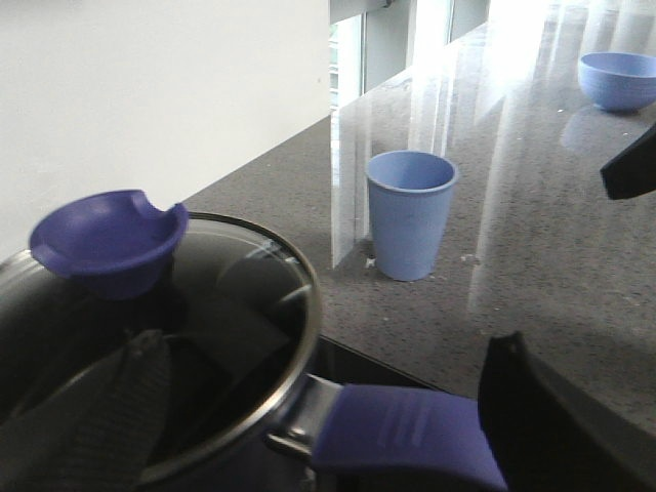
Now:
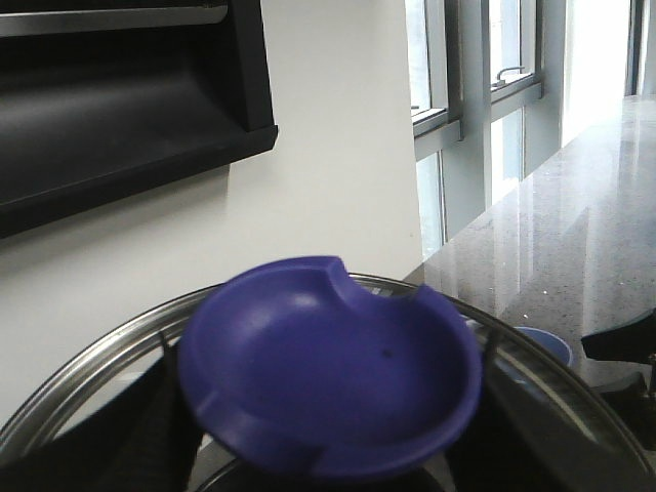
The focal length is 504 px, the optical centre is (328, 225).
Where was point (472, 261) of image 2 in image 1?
[381, 115]
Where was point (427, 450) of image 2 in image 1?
on the gripper
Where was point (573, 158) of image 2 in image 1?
[495, 32]
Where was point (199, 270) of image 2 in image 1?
[53, 58]
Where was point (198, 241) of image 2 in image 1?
[50, 21]
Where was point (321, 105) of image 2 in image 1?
out of view
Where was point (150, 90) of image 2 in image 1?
out of view
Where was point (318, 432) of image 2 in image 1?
on the gripper
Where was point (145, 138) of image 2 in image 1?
out of view
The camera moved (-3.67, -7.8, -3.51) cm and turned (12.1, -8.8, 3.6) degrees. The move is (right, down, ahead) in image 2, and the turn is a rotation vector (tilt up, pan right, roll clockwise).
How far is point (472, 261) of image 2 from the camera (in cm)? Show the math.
In image 1: (381, 115)
Lens distortion: small
Corrected for the turn = (381, 115) rotated by (-12.1, 8.8, -3.6) degrees = (455, 216)
Shift in y = 216 - 261 = -45 px
Pixels from centre = 216 - 225 = -9 px
Depth = (focal length * move down - pixels from centre * move ahead) / shift = (504 * (-7.8) - (-9) * (-3.51)) / (-45) = (-3931.2 - 31.59) / (-45) = -3962.79 / (-45) = 88.1 cm
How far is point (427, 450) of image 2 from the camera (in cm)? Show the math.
In image 1: it moves with the camera, so can't triangulate
Depth ≈ 7.3 cm
